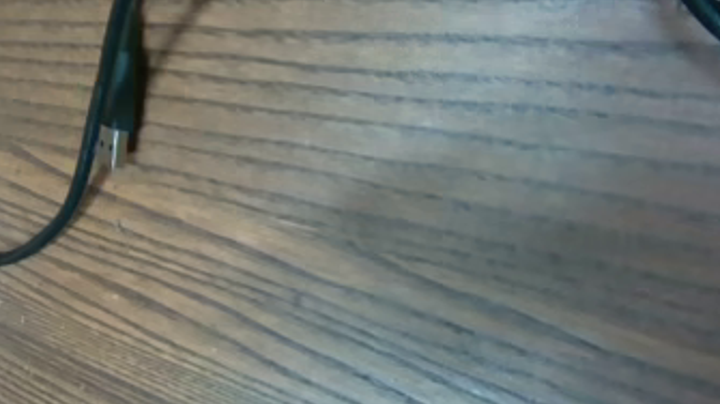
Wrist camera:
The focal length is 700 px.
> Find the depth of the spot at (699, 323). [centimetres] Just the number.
17.6
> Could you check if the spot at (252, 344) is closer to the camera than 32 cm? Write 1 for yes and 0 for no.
1
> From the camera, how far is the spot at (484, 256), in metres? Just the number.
0.188
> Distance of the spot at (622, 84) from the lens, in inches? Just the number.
6.8
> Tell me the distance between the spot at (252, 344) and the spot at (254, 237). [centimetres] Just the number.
3.4
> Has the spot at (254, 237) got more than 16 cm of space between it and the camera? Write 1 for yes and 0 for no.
1
